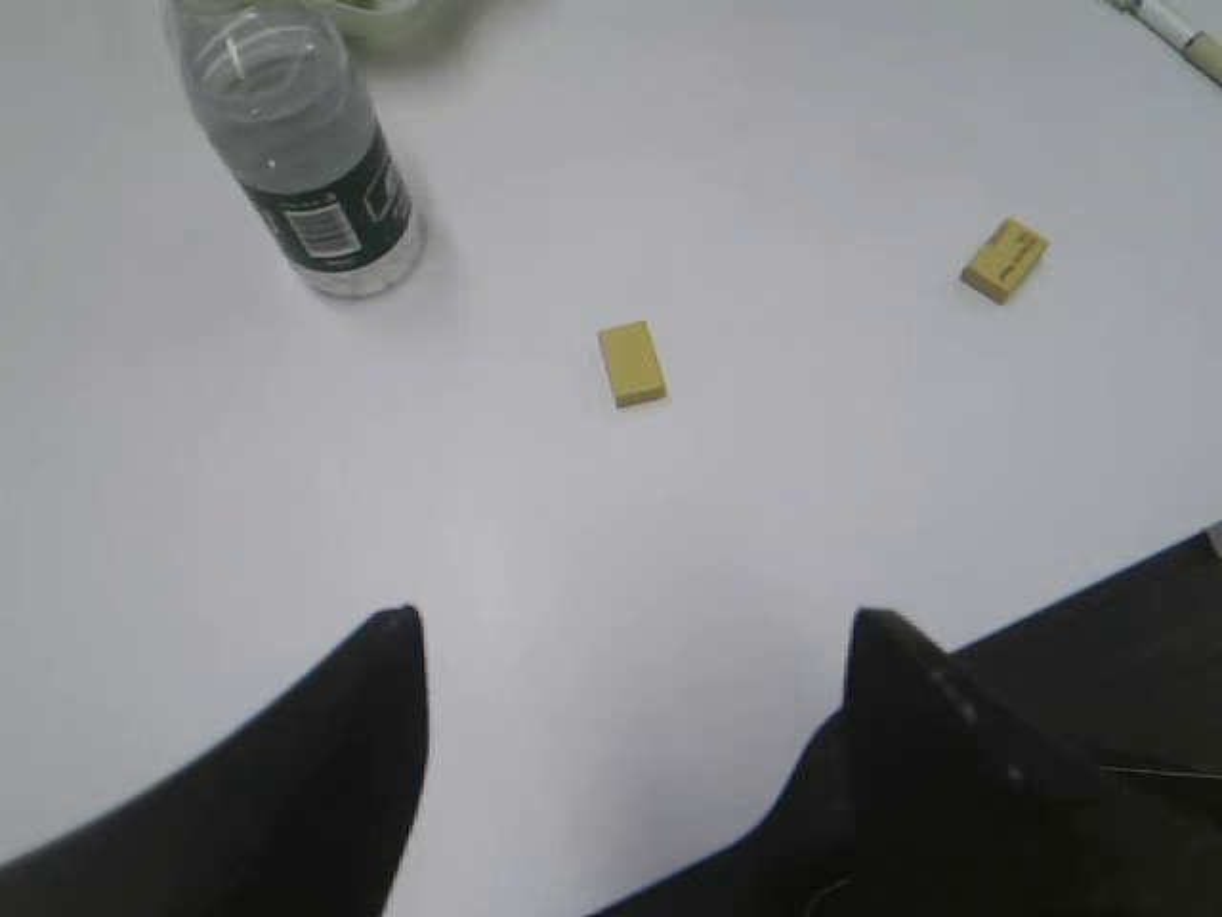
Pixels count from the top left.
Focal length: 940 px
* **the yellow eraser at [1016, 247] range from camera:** 0.397 metres
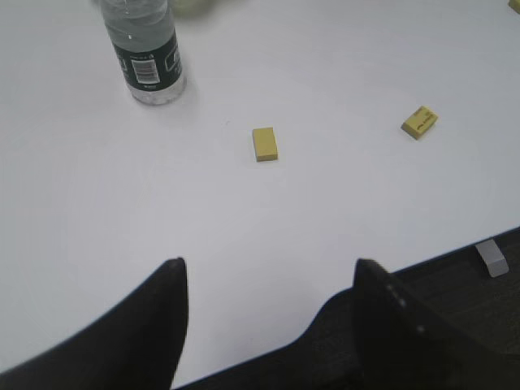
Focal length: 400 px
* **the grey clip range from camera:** 1.088 metres
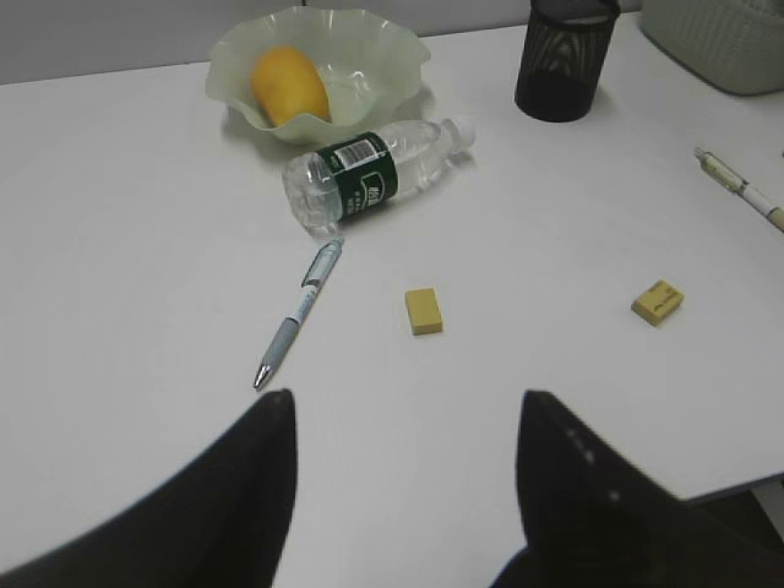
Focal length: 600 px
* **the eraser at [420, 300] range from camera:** 0.434 metres
